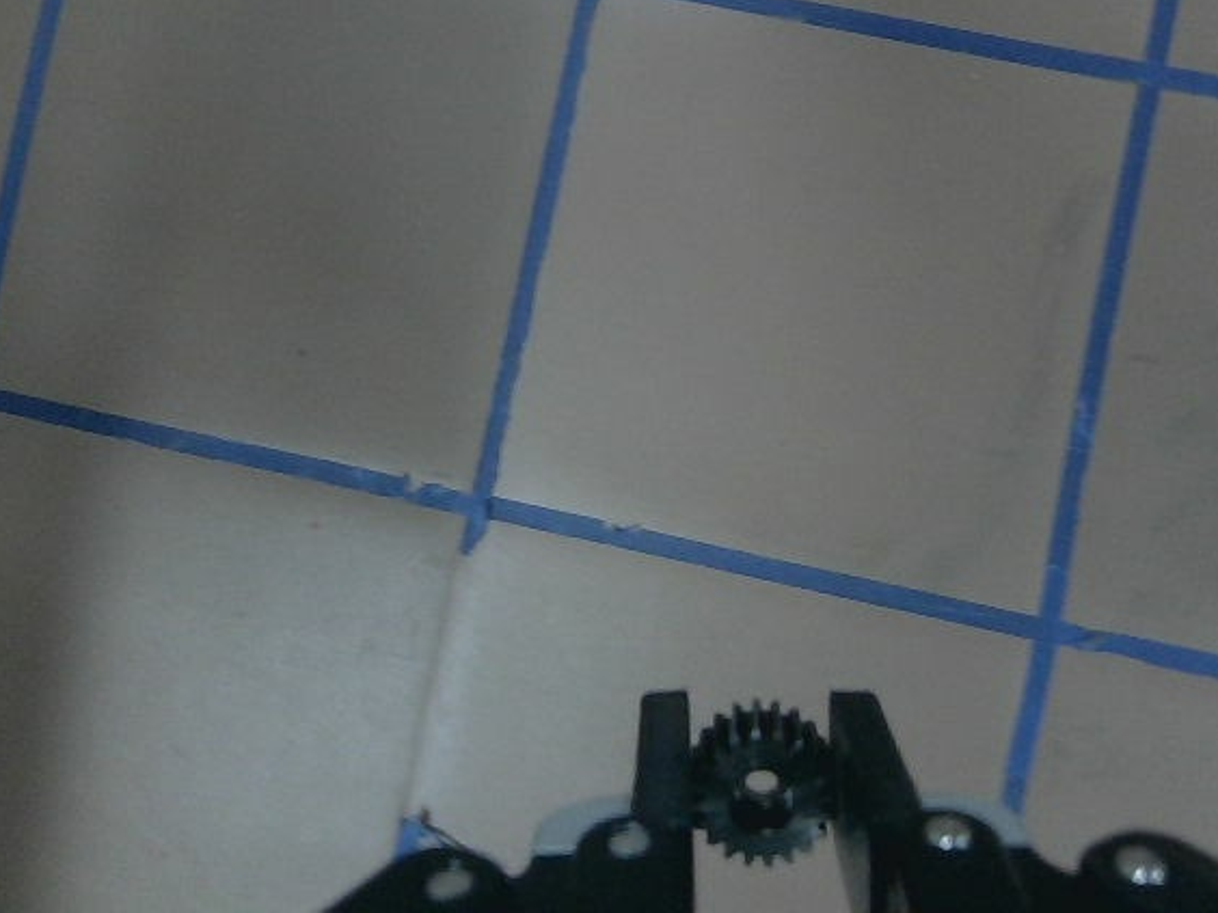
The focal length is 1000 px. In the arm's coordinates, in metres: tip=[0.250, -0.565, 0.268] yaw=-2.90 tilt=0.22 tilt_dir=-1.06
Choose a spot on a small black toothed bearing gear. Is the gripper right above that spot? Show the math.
Small black toothed bearing gear: at (759, 762)
Where the gripper would land: (758, 756)
Offset right in the image ≈ 0.000 m
Offset up in the image ≈ 0.003 m
Image right, in the arm's axes = (cos(yaw), sin(yaw)) = (cos(-2.90), sin(-2.90)) = (-0.971, -0.239)
Image up, in the arm's axes = (-sin(yaw), cos(yaw)) = (0.239, -0.971)
Move = offset right × image right + offset up × image up = 0.000 × (-0.971, -0.239) + 0.003 × (0.239, -0.971) = (0.001, -0.003) m
New position = tip + move = (0.250, -0.565) + (0.001, -0.003) = (0.251, -0.568) m
Distance to move = √(0.001² + (-0.003)²) = 0.003 m
Lined up (within 0.02 m)? 0.003 < 0.02, so yes
